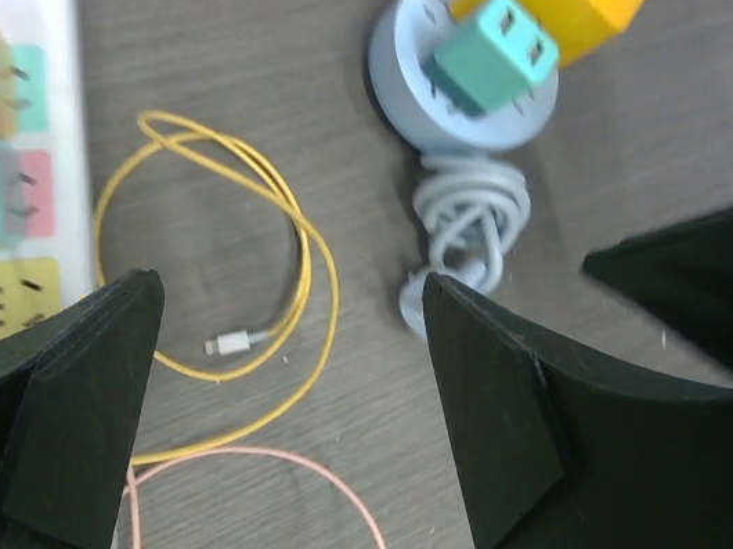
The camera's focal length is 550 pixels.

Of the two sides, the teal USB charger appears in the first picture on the right.
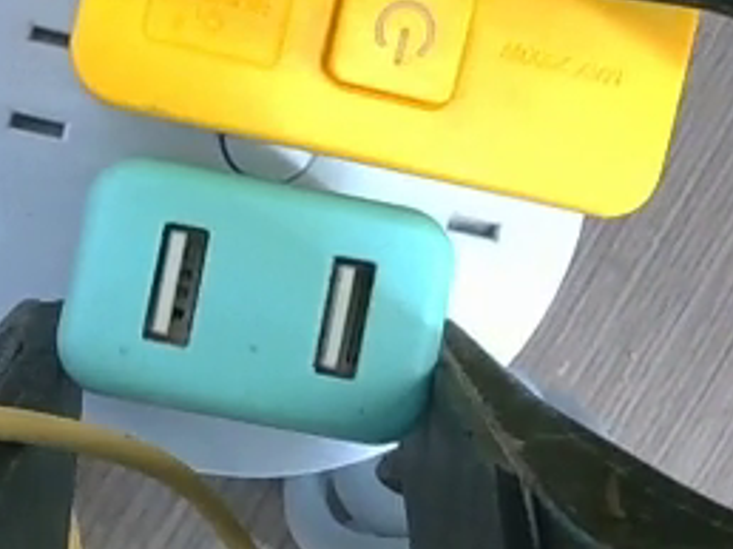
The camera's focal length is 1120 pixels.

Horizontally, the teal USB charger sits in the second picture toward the left.
